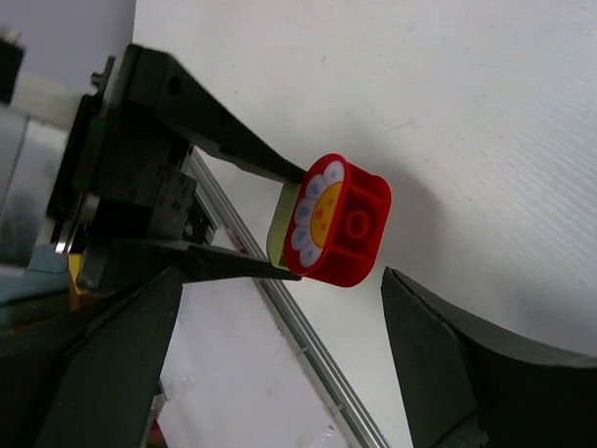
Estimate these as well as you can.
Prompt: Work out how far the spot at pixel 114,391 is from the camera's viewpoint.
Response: ~9.3 cm

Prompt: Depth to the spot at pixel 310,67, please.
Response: ~32.1 cm

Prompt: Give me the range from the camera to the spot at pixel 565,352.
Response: ~7.4 cm

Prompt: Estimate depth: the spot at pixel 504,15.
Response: ~20.2 cm

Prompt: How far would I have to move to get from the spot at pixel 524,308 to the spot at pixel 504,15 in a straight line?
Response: ~15.8 cm

